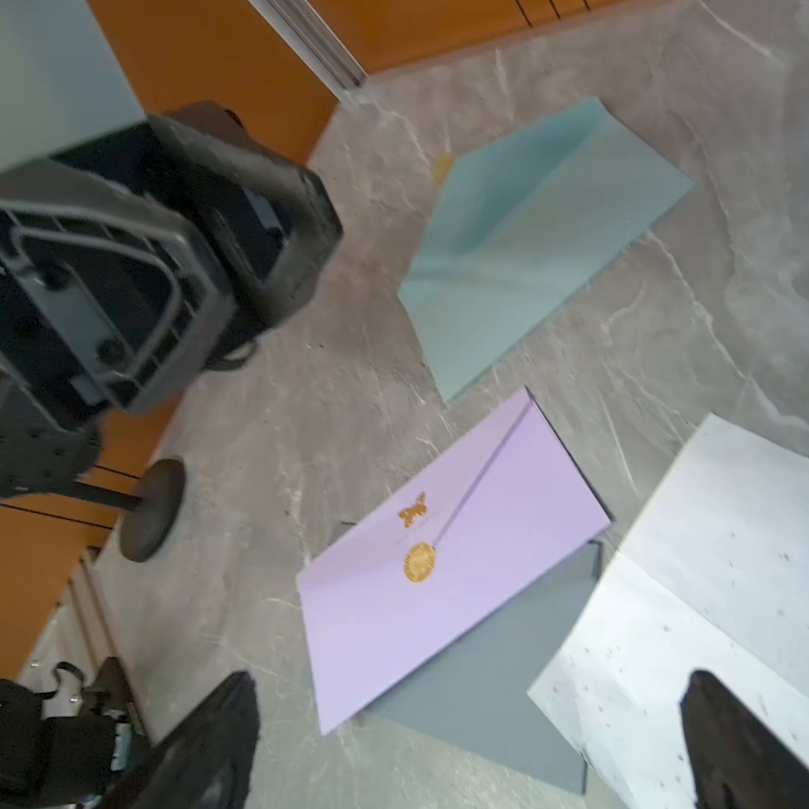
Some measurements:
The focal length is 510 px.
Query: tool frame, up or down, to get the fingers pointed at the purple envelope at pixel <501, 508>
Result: down
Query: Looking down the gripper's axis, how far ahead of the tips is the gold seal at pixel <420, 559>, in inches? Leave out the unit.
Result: 7.8
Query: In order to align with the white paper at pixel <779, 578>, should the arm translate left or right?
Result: right
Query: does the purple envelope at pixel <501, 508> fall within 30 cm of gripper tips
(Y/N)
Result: Y
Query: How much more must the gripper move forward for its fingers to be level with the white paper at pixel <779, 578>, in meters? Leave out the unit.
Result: 0.112
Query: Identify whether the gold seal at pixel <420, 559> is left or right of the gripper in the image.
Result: left
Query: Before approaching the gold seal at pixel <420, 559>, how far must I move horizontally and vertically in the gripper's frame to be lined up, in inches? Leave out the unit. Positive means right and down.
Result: (-1.4, 5.8)
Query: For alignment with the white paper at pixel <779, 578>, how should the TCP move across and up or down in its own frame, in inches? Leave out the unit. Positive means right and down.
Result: (5.5, 3.1)
